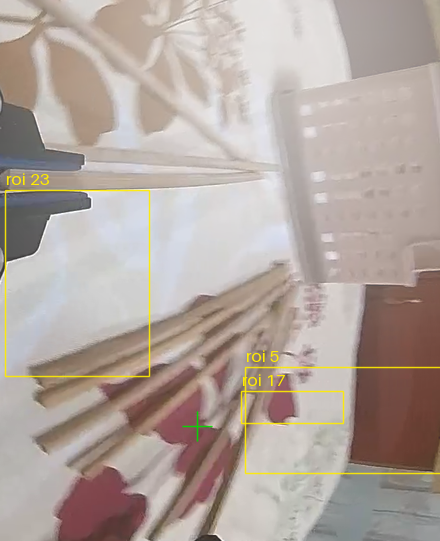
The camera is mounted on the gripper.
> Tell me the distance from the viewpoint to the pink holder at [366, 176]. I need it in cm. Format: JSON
{"estimate_cm": 31.5}
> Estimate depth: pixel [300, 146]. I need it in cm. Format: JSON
{"estimate_cm": 33.5}
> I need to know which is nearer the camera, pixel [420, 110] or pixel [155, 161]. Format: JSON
{"estimate": "pixel [155, 161]"}
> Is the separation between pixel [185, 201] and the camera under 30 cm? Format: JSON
{"estimate": true}
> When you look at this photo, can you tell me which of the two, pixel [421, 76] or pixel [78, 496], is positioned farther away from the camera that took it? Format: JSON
{"estimate": "pixel [421, 76]"}
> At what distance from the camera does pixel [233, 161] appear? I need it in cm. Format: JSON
{"estimate_cm": 28.6}
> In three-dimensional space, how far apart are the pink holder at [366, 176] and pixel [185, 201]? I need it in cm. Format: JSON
{"estimate_cm": 16.2}
